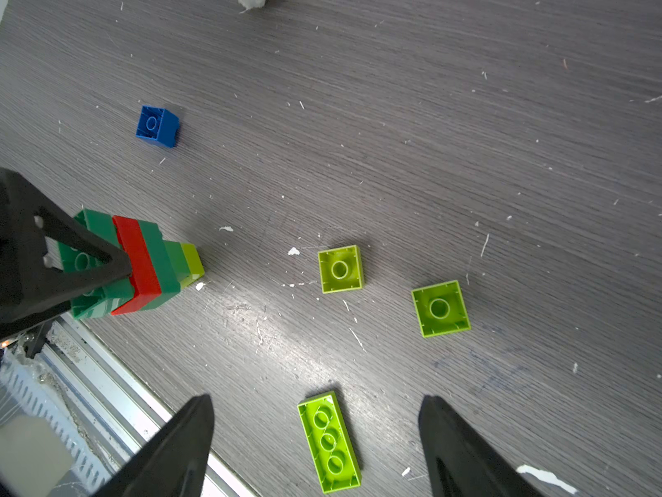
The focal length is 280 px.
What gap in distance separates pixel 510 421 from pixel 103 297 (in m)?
0.288

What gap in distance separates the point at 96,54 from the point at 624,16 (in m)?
0.531

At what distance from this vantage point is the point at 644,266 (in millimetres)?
186

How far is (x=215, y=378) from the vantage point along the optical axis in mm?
265

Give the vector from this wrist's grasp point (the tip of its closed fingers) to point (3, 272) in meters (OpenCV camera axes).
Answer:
(-0.137, -0.042, 0.019)

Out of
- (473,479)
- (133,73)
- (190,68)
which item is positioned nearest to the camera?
(473,479)

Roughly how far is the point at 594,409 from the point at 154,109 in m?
0.434

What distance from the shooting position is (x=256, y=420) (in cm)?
25.0

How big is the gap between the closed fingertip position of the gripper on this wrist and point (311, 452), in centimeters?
16.1

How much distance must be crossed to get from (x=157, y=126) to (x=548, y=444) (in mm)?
418

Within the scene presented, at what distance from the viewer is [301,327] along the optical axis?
0.806ft

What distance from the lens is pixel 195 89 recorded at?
0.980ft

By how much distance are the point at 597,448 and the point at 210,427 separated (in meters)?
0.241

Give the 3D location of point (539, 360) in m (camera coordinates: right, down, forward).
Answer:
(0.144, 0.072, 0.197)

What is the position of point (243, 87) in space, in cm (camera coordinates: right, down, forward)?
(-8.9, -15.3, 28.2)

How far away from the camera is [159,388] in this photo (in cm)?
28.3

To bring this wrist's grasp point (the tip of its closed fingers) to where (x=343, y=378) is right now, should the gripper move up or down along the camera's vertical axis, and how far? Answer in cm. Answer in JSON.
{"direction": "down", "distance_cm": 5.0}

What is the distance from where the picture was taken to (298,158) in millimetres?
259

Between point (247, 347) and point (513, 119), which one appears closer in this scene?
point (513, 119)

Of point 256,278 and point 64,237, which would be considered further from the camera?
point 256,278

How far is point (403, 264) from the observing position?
22.6 centimetres

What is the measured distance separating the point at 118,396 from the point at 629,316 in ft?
1.486

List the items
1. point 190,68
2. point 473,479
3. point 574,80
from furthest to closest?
point 190,68
point 574,80
point 473,479

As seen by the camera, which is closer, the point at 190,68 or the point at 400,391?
the point at 400,391

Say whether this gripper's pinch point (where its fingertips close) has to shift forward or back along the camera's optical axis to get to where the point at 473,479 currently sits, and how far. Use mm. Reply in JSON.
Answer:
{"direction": "back", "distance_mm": 28}

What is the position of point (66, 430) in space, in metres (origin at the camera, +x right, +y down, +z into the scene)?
(-0.306, 0.196, 0.309)

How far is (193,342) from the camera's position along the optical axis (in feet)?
0.903
